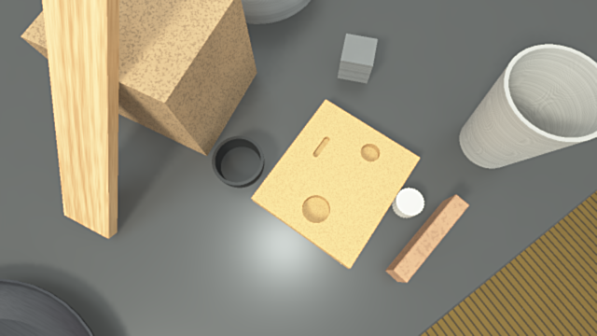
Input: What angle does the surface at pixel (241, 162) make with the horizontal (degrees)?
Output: 0 deg
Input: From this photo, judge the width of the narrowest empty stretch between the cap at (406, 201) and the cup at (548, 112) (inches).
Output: 2.5 in
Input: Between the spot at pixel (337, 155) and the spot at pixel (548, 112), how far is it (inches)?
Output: 7.1 in
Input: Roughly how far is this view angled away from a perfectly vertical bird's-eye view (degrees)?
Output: 17 deg
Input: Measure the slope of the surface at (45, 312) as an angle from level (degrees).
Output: 18 deg
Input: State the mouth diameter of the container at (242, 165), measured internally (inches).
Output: 1.6 in
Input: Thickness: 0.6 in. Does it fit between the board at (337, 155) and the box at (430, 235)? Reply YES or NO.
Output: YES
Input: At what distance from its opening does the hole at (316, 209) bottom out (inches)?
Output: 0.4 in
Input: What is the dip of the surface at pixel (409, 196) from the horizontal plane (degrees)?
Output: 0 deg
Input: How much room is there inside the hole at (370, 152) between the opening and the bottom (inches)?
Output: 0.4 in
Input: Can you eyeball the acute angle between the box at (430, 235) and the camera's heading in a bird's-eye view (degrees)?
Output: 45 deg
